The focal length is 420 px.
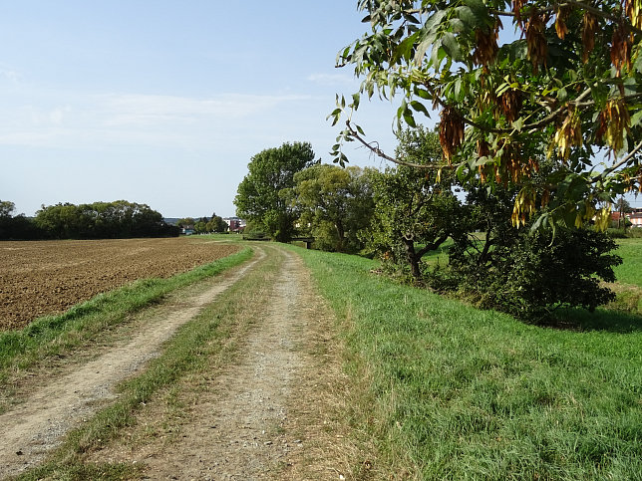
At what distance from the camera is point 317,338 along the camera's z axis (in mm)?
8844

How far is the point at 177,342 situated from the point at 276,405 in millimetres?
3751

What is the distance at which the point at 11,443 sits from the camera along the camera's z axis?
4.50m

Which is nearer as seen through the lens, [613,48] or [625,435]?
[613,48]

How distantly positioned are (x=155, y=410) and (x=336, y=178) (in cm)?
4614

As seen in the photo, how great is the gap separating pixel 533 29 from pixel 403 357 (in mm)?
5083

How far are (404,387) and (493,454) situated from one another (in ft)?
5.59

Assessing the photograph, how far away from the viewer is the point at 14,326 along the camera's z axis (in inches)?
392

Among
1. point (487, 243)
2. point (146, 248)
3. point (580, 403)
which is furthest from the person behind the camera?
point (146, 248)

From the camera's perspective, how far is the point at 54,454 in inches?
167

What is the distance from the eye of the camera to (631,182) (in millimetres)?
3205

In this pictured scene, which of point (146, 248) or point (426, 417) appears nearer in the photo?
point (426, 417)

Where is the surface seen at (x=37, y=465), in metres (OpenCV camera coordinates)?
(-2.72, 2.16, 4.04)

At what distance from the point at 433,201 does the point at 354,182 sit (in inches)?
1316

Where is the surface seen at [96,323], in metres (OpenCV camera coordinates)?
(-5.20, 1.91, 9.75)

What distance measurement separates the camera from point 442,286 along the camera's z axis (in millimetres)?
17766

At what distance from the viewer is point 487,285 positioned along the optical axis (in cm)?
1510

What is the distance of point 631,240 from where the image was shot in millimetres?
45844

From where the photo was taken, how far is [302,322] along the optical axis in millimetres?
10305

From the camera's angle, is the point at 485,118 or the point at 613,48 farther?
the point at 485,118

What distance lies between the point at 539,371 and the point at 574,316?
43.6 feet

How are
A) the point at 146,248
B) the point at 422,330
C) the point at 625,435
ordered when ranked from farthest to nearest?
the point at 146,248, the point at 422,330, the point at 625,435

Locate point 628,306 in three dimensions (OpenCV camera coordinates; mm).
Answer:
(14280, 3055, 19562)
